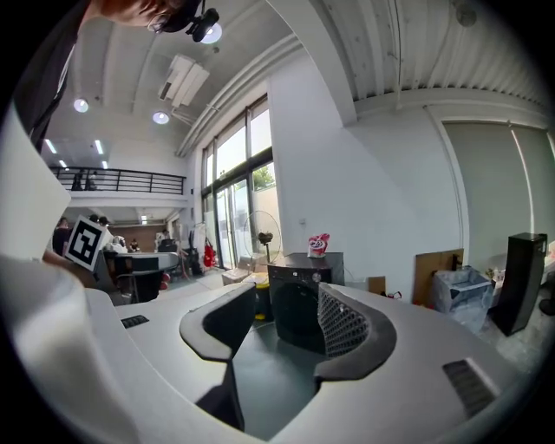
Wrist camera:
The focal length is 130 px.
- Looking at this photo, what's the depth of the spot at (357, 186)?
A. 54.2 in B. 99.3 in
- A
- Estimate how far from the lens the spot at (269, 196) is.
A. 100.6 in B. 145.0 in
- A
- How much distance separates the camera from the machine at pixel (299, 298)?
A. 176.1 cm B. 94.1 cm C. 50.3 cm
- B
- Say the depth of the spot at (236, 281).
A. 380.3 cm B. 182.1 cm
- B
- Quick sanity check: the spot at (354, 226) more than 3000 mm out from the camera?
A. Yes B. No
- B
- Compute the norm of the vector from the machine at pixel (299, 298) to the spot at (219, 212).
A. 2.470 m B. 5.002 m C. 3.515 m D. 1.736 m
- C
